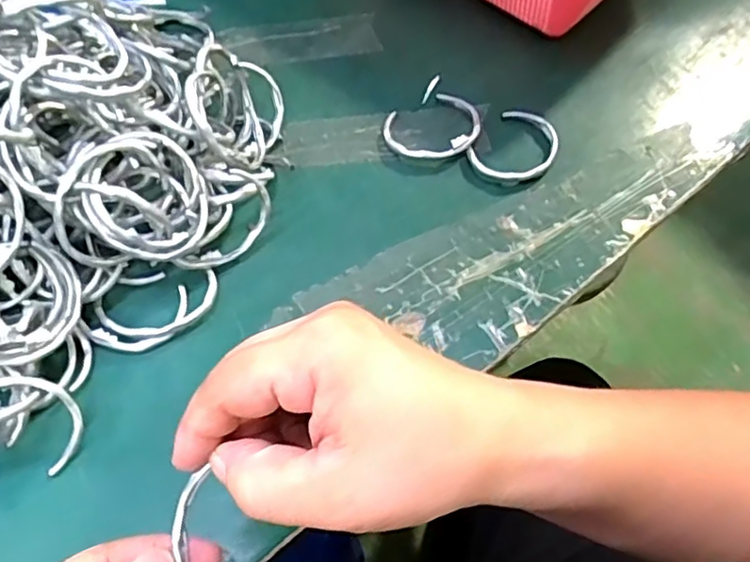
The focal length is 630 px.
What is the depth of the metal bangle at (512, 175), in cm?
43.6
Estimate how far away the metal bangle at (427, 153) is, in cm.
44.1
